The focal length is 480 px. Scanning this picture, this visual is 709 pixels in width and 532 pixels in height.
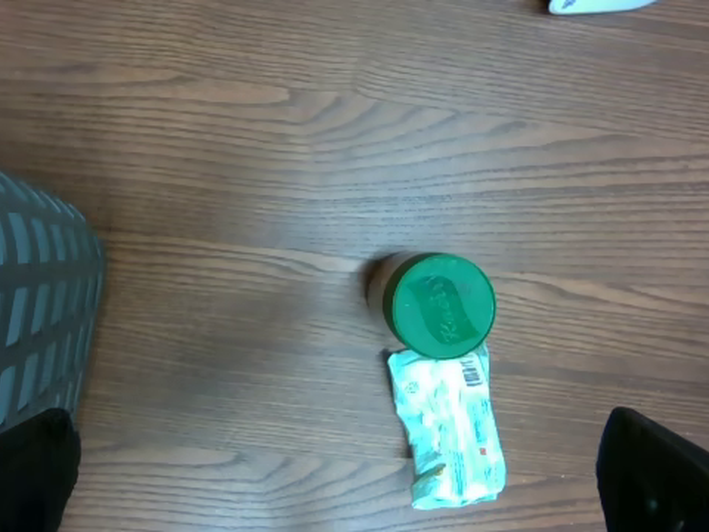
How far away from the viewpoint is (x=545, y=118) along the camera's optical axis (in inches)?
15.53

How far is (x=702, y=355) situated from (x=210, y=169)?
428 mm

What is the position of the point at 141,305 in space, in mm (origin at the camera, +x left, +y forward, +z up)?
(164, 355, -30)

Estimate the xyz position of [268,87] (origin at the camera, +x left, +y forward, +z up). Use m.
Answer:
(0.067, 0.362, 0.136)

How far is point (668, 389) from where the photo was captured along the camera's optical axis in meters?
0.417

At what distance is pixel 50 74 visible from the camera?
1.113ft

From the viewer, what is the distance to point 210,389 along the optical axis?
14.37 inches

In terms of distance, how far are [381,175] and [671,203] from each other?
23.9 centimetres

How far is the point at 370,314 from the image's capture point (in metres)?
0.379

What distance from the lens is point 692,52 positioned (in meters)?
0.410

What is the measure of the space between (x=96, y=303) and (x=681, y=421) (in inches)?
18.72

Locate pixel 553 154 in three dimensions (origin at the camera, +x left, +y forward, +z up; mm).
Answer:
(-157, 396, 89)

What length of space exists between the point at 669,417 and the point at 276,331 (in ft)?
1.091

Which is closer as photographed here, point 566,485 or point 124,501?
point 124,501

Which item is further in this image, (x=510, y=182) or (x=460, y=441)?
(x=510, y=182)

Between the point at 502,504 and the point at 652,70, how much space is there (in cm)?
37.1

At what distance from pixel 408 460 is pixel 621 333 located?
20.2cm

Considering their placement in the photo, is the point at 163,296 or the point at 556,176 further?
the point at 556,176

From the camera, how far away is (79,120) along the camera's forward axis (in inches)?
13.51

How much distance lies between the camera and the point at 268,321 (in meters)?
0.369

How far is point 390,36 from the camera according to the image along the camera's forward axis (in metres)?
0.375
